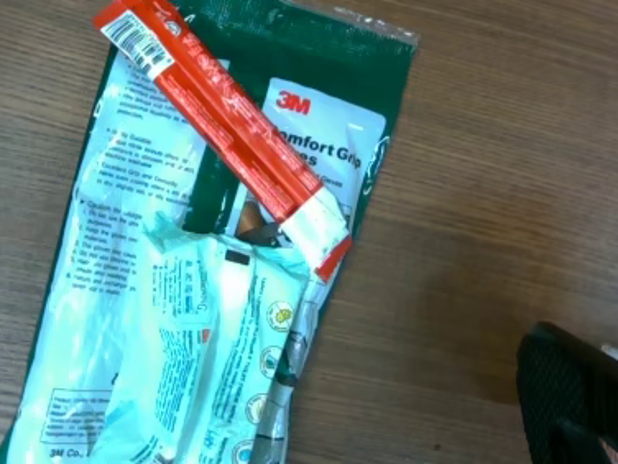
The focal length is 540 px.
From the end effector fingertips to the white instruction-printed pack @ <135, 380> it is 14 centimeters.
